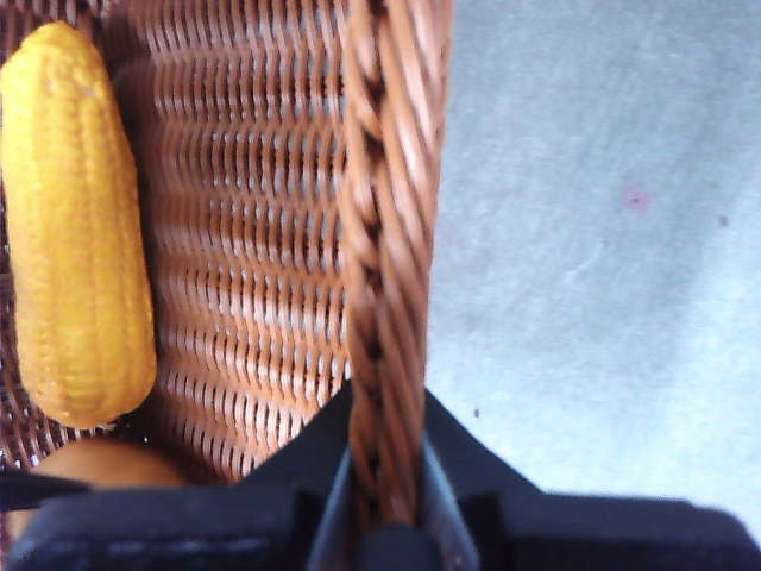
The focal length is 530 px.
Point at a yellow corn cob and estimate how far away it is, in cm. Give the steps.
Pixel: (69, 177)
Edge pixels: (57, 23), (93, 424)
Size in pixels = √((93 - 57)² + (424 - 23)²) = 403 px
True size ≈ 14.0 cm
Distance from the camera = focal length × true size / size in pixels = 530 × 14.0 / 403 = 18.4 cm
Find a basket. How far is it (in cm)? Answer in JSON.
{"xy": [283, 119], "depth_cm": 16.8}
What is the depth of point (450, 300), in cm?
28.8
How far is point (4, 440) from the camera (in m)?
0.229
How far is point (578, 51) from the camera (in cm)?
24.9
